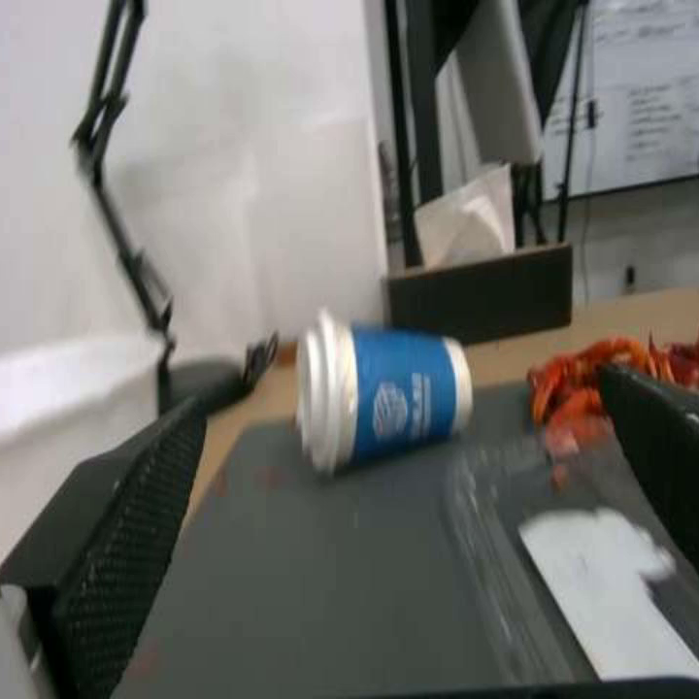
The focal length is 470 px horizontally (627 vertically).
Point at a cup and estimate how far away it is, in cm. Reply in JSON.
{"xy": [380, 391], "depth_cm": 32.6}
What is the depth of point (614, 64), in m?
2.18
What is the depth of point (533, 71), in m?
1.13
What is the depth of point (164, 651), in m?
0.23
